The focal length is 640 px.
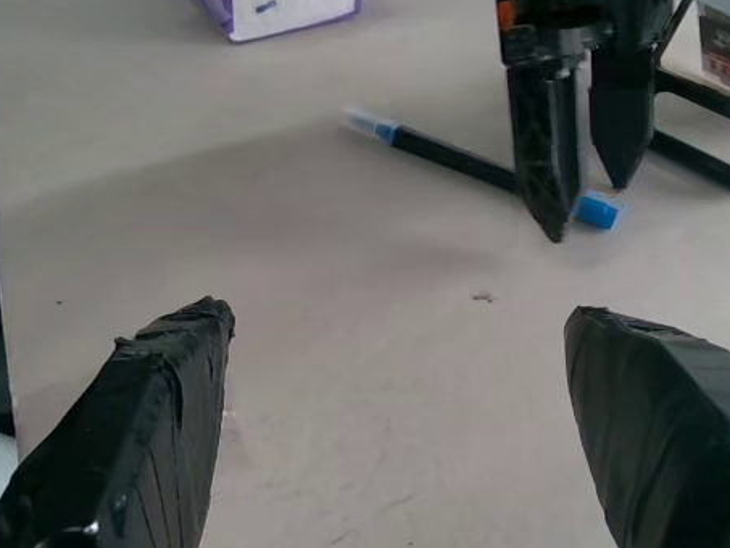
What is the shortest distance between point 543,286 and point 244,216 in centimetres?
12.4

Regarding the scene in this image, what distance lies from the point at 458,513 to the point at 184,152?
199mm

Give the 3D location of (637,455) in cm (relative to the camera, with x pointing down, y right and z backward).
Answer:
(2.2, 3.3, -7.8)

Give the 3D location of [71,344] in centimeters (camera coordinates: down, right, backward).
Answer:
(2.5, -10.3, -21.5)

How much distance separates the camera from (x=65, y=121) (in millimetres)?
301

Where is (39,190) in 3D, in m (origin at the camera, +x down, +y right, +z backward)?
(-0.036, -0.142, -0.267)

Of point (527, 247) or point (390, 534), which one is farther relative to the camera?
point (527, 247)

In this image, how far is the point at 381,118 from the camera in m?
0.318

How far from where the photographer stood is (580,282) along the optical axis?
0.251 m

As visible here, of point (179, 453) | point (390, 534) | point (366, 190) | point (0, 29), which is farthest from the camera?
point (0, 29)

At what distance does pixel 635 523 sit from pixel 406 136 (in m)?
0.244

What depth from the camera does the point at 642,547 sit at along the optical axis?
7.7 cm

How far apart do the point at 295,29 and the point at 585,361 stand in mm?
326

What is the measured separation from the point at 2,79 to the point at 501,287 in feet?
0.917

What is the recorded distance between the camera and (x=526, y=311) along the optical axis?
0.240 metres

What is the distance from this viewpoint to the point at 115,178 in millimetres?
275

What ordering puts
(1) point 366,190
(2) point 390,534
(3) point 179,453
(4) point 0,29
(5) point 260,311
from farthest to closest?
(4) point 0,29 > (1) point 366,190 > (5) point 260,311 > (2) point 390,534 > (3) point 179,453

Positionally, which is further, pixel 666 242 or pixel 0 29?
pixel 0 29

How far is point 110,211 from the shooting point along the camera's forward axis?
26.0 centimetres

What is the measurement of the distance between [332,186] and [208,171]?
5.7cm

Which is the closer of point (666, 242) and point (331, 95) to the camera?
point (666, 242)

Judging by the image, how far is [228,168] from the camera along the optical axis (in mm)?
284

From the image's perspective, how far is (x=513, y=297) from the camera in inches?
9.62
